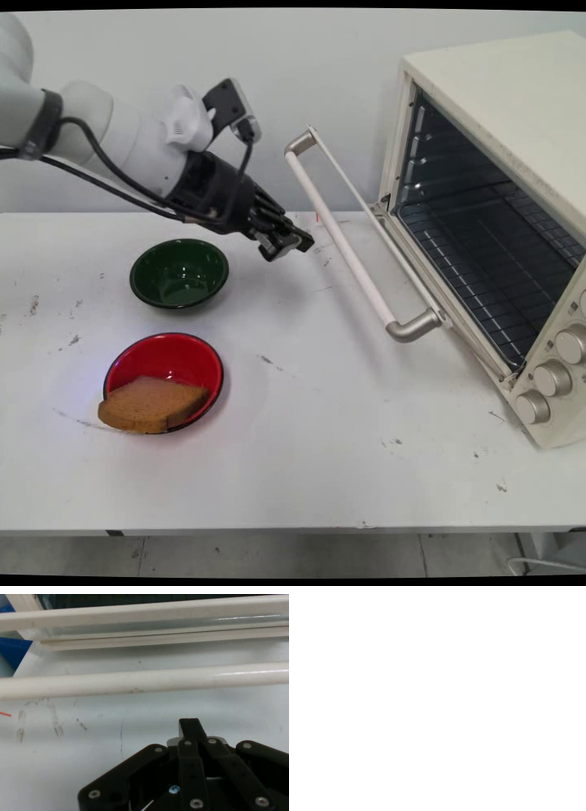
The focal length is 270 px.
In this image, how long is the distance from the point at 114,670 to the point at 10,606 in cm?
28.2

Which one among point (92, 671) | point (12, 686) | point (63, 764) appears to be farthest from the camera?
point (92, 671)

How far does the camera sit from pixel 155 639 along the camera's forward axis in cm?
42.2

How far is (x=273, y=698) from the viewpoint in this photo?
41.9 cm

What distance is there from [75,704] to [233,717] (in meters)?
0.24

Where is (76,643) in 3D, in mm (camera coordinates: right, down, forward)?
(-107, -93, 430)

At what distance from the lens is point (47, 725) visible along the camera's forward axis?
0.42 metres

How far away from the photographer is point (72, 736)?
1.329ft

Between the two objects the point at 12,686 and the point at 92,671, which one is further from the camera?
the point at 92,671

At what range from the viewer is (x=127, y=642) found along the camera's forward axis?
1.396 feet

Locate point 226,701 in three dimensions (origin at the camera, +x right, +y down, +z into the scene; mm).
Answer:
(124, -1, 420)

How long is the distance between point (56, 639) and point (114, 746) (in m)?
0.19

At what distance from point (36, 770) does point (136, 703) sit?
0.17 meters

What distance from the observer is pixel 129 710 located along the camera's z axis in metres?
0.42

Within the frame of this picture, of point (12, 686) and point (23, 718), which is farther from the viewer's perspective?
point (23, 718)

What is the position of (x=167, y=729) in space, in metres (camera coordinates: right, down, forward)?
(0.034, 0.040, 0.402)

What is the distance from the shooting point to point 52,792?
0.36 metres

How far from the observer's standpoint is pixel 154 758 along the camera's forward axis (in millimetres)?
134

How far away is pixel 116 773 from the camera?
0.403ft

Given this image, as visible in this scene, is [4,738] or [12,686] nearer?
[12,686]

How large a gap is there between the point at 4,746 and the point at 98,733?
0.14 metres

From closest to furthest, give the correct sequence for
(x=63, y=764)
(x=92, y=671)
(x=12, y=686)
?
1. (x=12, y=686)
2. (x=63, y=764)
3. (x=92, y=671)

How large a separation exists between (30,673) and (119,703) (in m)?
0.17
